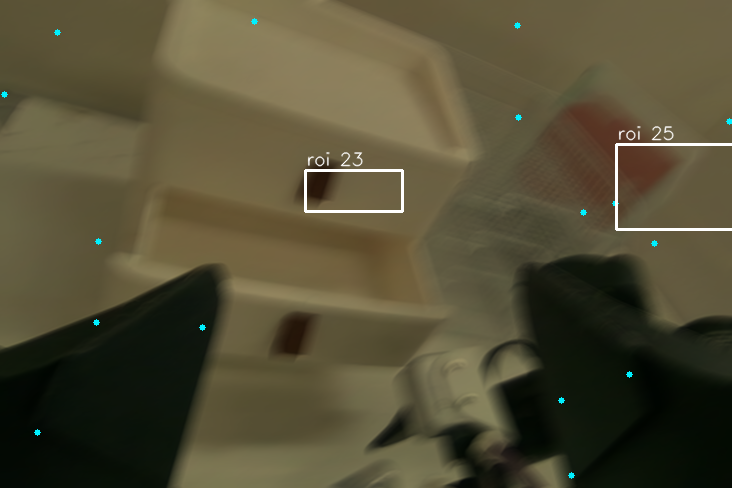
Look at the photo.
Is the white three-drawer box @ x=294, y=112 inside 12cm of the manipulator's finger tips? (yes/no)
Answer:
no
